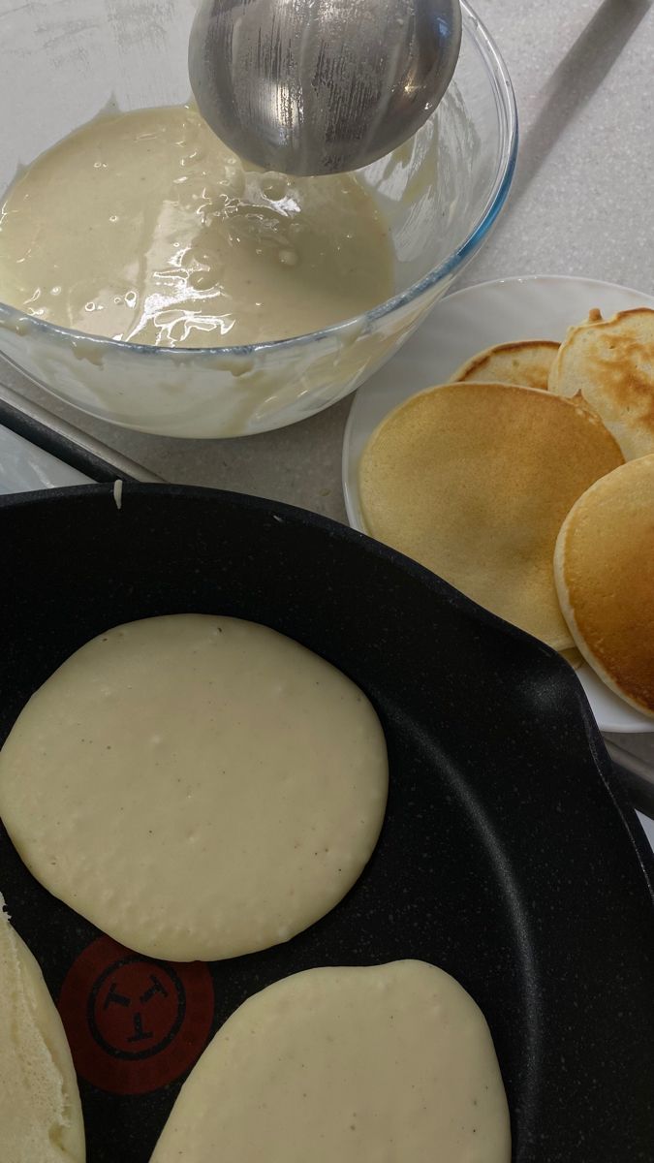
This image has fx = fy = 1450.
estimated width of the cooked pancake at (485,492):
9.5 centimetres
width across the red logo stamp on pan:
4.3 centimetres
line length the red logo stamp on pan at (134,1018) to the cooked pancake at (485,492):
20.1 centimetres
